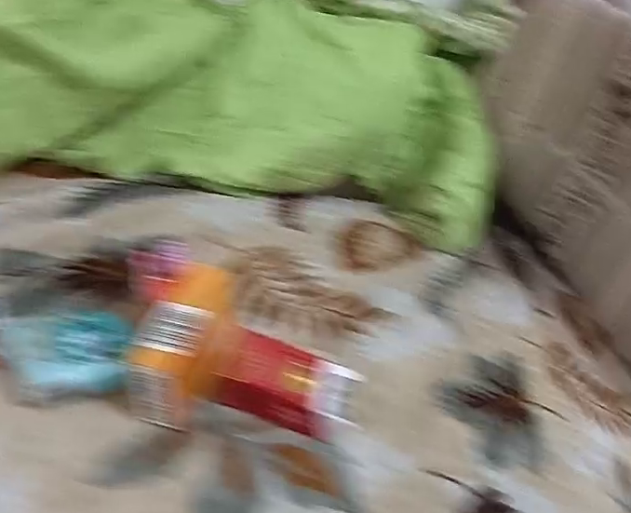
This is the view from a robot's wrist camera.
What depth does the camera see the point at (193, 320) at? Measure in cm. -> around 32.6 cm
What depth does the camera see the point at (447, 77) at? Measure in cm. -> around 83.2 cm
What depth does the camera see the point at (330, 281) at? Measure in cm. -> around 53.9 cm
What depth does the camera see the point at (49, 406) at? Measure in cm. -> around 28.4 cm
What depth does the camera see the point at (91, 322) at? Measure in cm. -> around 33.0 cm
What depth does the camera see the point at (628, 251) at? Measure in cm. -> around 65.7 cm
